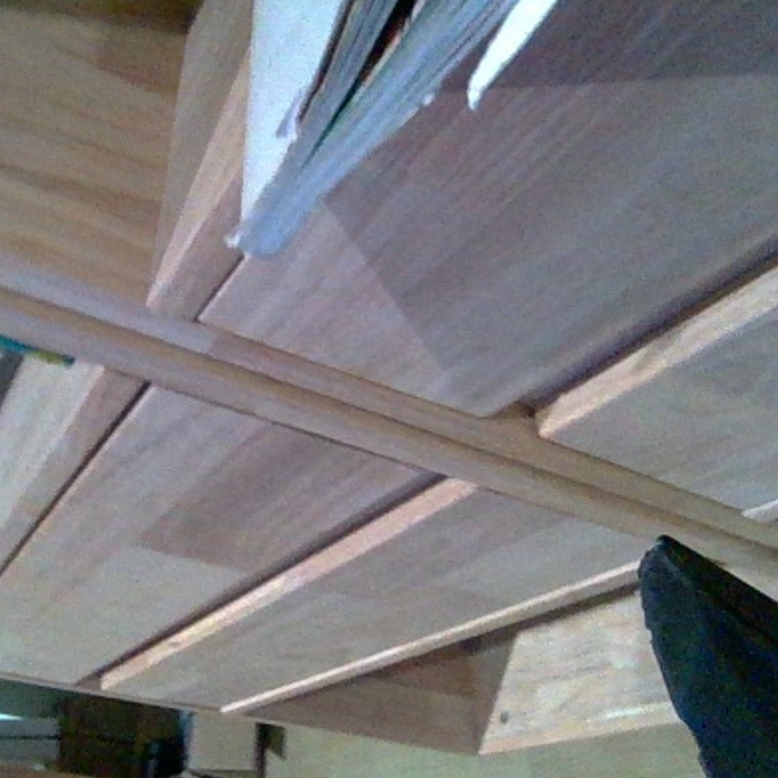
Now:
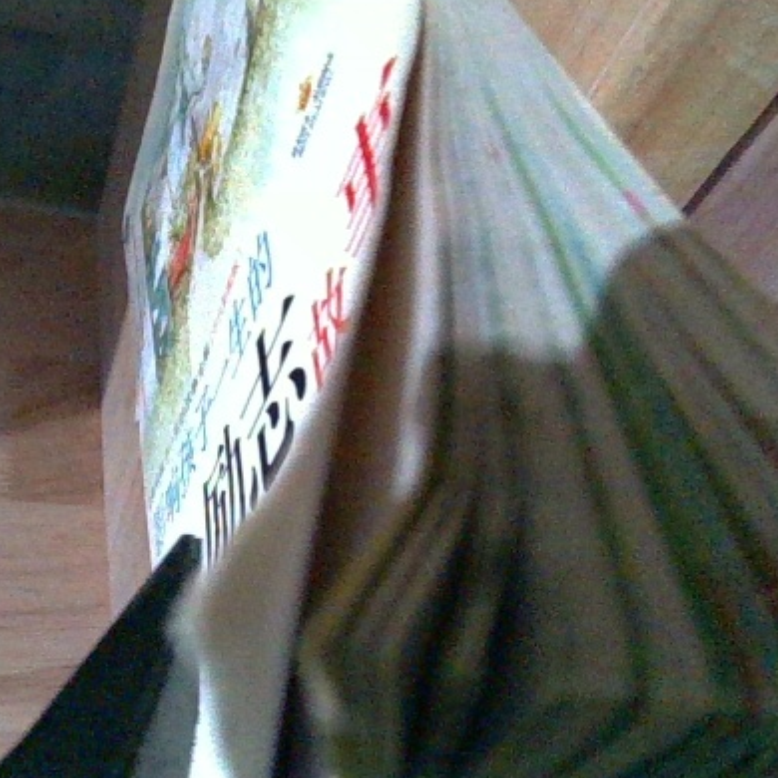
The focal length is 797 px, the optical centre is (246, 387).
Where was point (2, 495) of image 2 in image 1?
[91, 62]
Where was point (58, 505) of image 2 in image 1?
[137, 87]
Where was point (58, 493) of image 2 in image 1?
[139, 79]
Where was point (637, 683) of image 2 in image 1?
moved
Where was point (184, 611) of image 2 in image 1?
moved
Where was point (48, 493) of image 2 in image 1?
[130, 76]
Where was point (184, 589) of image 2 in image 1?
moved
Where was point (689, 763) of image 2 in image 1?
on the gripper
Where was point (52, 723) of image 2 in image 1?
on the gripper
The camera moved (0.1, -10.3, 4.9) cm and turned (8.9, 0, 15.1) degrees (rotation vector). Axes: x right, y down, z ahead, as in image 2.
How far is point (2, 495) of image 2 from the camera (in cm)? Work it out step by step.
Match in image 1: (91, 62)
Lens distortion: small
Without the rotation = (91, 62) rotated by (-8.9, 0, -15.1) degrees = (38, 246)
Shift in y = 246 − 495 = -249 px
Pixels from centre = 246 − 387 = -141 px
Depth = (focal length × move down − pixels from centre × move ahead) / shift = (797 × (-10.3) − (-141) × 4.9) / (-249) = (-8209.1 − (-690.9)) / (-249) = -7518.2 / (-249) = 30.2 cm
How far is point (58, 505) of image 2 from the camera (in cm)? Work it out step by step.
Match in image 1: (137, 87)
Lens distortion: small
Without the rotation = (137, 87) rotated by (-8.9, 0, -15.1) degrees = (86, 257)
Shift in y = 257 − 505 = -248 px
Pixels from centre = 257 − 387 = -130 px
Depth = (focal length × move down − pixels from centre × move ahead) / shift = (797 × (-10.3) − (-130) × 4.9) / (-248) = (-8209.1 − (-637)) / (-248) = -7572.1 / (-248) = 30.5 cm
